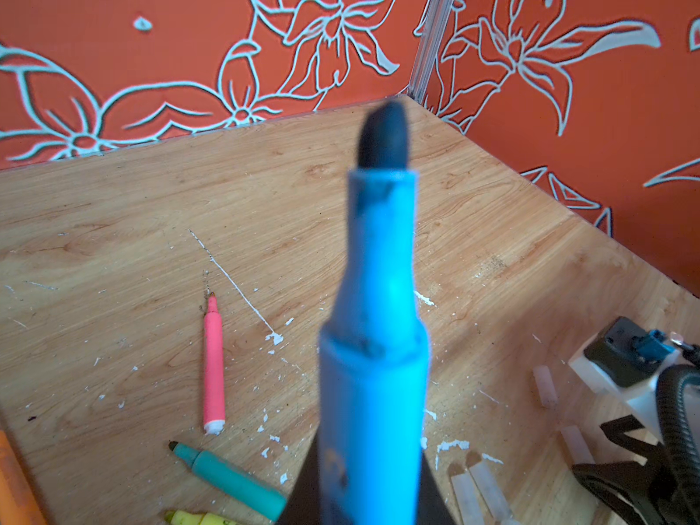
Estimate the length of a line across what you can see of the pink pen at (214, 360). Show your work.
Real size ≈ 11.9 cm
Opposite edges: (214, 295), (214, 434)
Apparent size = 434 − 295 = 139 px
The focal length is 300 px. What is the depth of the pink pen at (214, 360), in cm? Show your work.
Distance from the camera = focal length × real size / apparent size = 300 × 11.9 / 139 = 25.7 cm
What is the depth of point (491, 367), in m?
0.316
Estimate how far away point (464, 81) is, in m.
0.684
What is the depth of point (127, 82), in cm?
41.4
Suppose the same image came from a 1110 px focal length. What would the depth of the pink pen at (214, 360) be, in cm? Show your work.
Distance from the camera = focal length × real size / apparent size = 1110 × 11.9 / 139 = 95.0 cm
